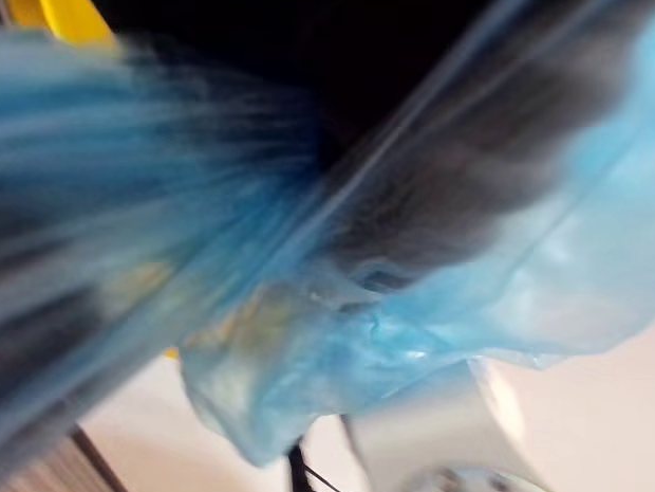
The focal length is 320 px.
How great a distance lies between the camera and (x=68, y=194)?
93 mm

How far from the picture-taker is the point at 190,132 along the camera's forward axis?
0.343 feet

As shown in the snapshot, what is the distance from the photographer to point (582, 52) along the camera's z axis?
92 millimetres

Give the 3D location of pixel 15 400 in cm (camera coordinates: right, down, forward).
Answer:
(-7.5, 3.7, 7.8)

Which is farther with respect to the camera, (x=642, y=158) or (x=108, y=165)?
(x=642, y=158)

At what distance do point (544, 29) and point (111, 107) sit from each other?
0.386 feet

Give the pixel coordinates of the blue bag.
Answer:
[415,330]

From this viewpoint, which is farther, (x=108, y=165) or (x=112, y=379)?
(x=112, y=379)

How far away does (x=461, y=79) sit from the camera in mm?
90

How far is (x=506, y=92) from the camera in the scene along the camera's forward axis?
9.3cm

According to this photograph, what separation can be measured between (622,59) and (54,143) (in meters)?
0.161

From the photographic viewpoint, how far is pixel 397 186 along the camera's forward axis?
0.329ft

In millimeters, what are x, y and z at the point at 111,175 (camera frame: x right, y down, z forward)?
(-60, -20, 92)

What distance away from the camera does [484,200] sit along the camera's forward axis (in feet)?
0.358

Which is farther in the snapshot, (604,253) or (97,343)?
(604,253)

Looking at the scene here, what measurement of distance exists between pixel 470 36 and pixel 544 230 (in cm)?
8.8

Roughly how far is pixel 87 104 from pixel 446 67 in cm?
9.5

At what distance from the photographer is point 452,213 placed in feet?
0.344
